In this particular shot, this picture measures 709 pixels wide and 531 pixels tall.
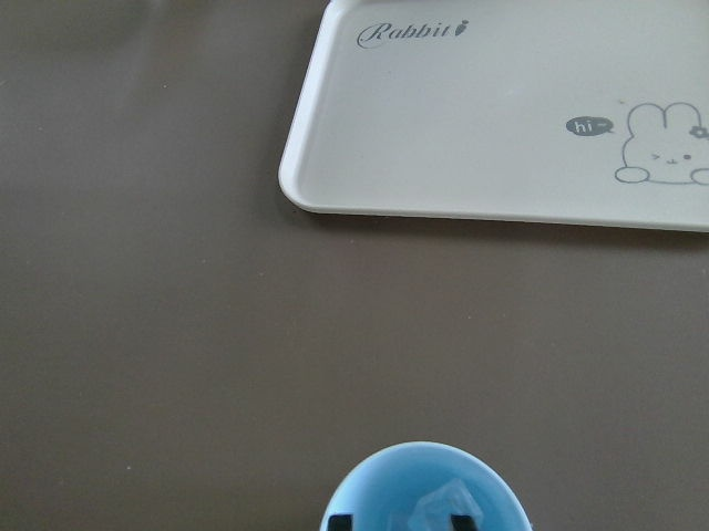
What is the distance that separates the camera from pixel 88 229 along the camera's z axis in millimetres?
389

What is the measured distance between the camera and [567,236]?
0.31 metres

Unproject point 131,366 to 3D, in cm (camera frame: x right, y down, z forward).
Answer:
(-14.4, 6.6, 32.9)

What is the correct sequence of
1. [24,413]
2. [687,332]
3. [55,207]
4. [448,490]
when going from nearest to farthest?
[448,490] → [687,332] → [24,413] → [55,207]

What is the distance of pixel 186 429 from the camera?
303 mm

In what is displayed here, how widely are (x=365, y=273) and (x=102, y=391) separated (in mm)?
183

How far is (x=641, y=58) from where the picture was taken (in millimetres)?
349

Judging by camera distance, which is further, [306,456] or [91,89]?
[91,89]

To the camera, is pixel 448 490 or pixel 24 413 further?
pixel 24 413

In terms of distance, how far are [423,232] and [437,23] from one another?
187 mm

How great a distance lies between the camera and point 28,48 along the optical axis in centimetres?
51.3

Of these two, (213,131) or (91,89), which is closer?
(213,131)

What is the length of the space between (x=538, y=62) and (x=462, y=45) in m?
0.06

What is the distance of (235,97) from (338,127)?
0.10 meters

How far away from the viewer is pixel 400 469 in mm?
205

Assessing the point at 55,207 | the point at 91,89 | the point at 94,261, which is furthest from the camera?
the point at 91,89

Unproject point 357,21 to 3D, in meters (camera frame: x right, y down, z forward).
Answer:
(0.001, -0.201, 0.424)

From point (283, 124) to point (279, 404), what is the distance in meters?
0.21

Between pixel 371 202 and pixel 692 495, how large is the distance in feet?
0.77

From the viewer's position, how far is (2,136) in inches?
18.09

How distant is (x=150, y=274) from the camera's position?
0.36 metres

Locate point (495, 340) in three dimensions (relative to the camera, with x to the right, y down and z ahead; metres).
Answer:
(0.079, 0.043, 0.288)

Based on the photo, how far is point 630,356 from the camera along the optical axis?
26.9 centimetres
